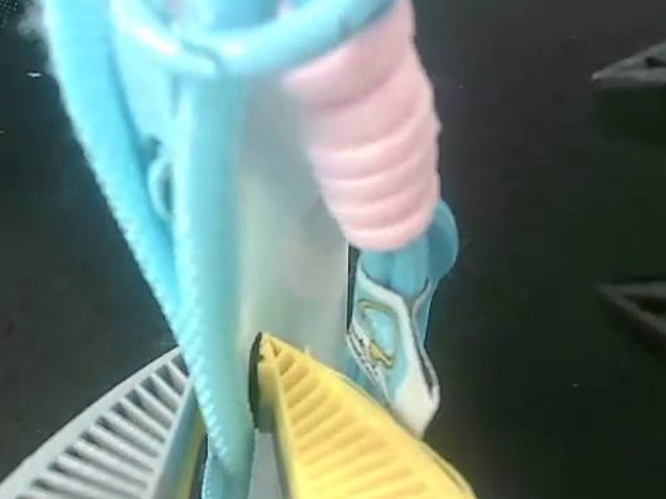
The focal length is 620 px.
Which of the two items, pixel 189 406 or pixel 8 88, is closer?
pixel 189 406

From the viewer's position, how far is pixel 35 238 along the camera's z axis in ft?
1.069

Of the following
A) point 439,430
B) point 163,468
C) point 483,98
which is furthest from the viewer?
point 483,98

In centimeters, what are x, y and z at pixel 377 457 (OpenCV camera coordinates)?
(0.6, 3.0, 9.2)

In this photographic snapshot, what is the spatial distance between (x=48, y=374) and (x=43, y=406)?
15mm

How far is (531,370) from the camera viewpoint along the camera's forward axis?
0.266 meters

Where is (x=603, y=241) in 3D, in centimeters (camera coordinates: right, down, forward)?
(12.3, -0.4, 29.7)

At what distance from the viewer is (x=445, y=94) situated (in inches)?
14.11

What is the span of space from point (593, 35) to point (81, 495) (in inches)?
14.85

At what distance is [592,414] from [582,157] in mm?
135

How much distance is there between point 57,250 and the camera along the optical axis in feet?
1.051

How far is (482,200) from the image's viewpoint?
0.317 meters

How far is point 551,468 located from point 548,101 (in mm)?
198

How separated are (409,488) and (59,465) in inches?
1.96

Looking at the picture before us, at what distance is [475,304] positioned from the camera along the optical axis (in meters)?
0.285

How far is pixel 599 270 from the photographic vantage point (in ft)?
0.948

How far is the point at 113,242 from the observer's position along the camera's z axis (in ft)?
1.052

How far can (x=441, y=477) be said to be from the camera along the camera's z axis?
8.7cm

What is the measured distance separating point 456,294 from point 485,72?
0.148 m

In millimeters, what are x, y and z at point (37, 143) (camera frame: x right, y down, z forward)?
(-178, -64, 367)

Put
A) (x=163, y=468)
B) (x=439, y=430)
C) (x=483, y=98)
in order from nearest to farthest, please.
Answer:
1. (x=163, y=468)
2. (x=439, y=430)
3. (x=483, y=98)

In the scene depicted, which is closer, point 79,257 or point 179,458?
point 179,458
